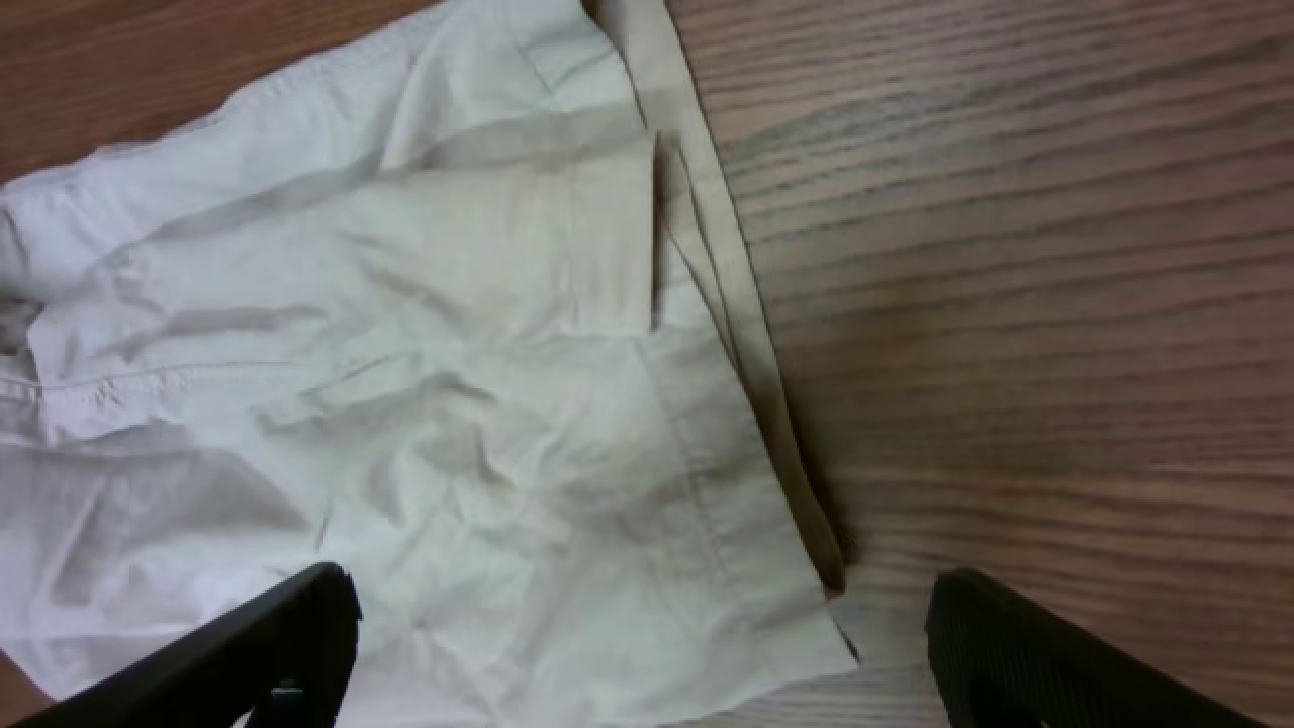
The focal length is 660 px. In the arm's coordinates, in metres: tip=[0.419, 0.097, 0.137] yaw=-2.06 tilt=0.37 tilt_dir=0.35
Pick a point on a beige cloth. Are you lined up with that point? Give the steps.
Beige cloth: pixel (371, 367)
Where the gripper would land: (756, 388)
Offset right in the picture ≈ -0.163 m
Offset up in the picture ≈ -0.002 m
Picture right, in the arm's axes = (cos(yaw), sin(yaw)) = (cos(-2.06), sin(-2.06)) = (-0.470, -0.883)
Picture up, in the arm's axes = (-sin(yaw), cos(yaw)) = (0.883, -0.470)
Move = offset right × picture right + offset up × picture up = -0.163 × (-0.470, -0.883) + (-0.002) × (0.883, -0.470) = (0.075, 0.145) m
Goal = tip + move = (0.419, 0.097) + (0.075, 0.145) = (0.494, 0.242) m
Length of the move = √(0.075² + 0.145²) = 0.163 m
Lined up (within 0.02 m)? 0.163 ≥ 0.02, so no
